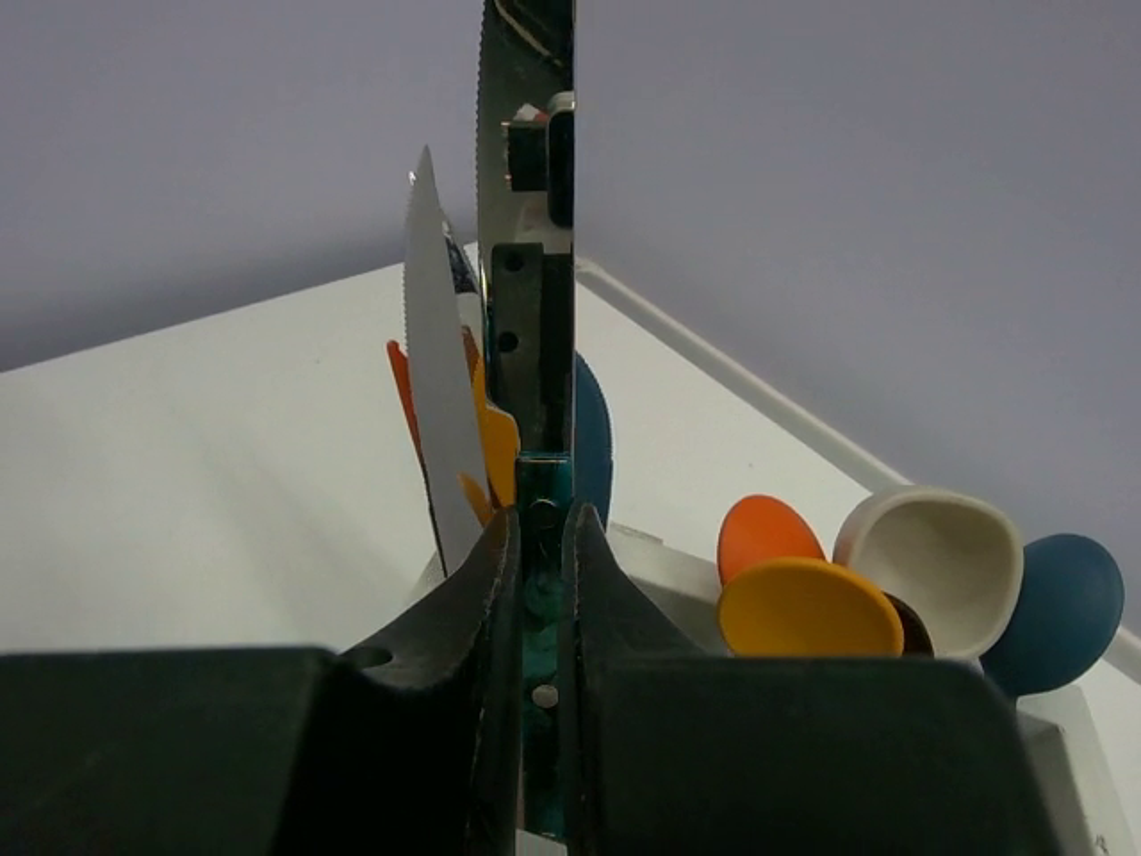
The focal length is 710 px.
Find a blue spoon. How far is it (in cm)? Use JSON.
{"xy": [1072, 598], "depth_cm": 17.0}
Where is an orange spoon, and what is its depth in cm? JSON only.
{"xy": [762, 526], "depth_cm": 18.6}
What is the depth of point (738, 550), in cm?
18.0
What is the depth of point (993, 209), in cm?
38.5
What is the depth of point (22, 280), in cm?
39.6
